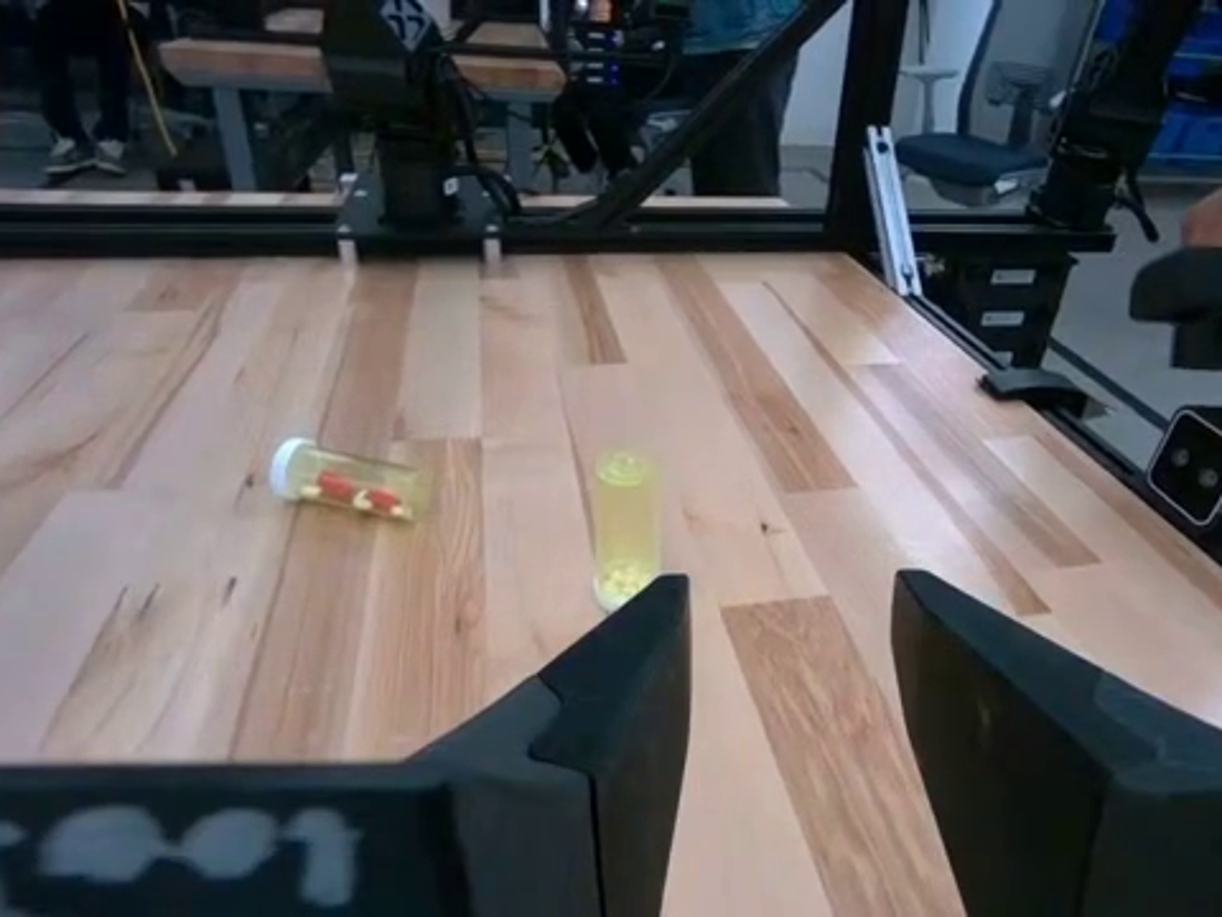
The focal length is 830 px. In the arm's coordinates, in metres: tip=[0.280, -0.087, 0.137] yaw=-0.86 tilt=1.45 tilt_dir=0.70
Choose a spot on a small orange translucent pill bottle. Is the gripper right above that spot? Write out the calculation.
Small orange translucent pill bottle: pixel (367, 485)
Spot straight below the gripper: below the image
Offset right in the image ~ -0.156 m
Offset up in the image ~ 0.223 m
Image right, in the arm's axes = (cos(yaw), sin(yaw)) = (cos(-0.86), sin(-0.86)) = (0.652, -0.758)
Image up, in the arm's axes = (-sin(yaw), cos(yaw)) = (0.758, 0.652)
Move = offset right * image right + offset up * image up = -0.156 * (0.652, -0.758) + 0.223 * (0.758, 0.652) = (0.067, 0.264) m
New position = tip + move = (0.280, -0.087) + (0.067, 0.264) = (0.347, 0.177) m
Distance to move = sqrt(0.067**2 + 0.264**2) = 0.272 m
Lined up (within 0.02 m)? 0.272 >= 0.02, so no
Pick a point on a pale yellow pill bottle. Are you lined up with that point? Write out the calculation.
Pale yellow pill bottle: pixel (627, 475)
Spot straight below the gripper: below the image
Offset right in the image ~ -0.039 m
Offset up in the image ~ 0.167 m
Image right, in the arm's axes = (cos(yaw), sin(yaw)) = (cos(-0.86), sin(-0.86)) = (0.652, -0.758)
Image up, in the arm's axes = (-sin(yaw), cos(yaw)) = (0.758, 0.652)
Move = offset right * image right + offset up * image up = -0.039 * (0.652, -0.758) + 0.167 * (0.758, 0.652) = (0.101, 0.138) m
New position = tip + move = (0.280, -0.087) + (0.101, 0.138) = (0.381, 0.051) m
Distance to move = sqrt(0.101**2 + 0.138**2) = 0.171 m
Lined up (within 0.02 m)? 0.171 >= 0.02, so no
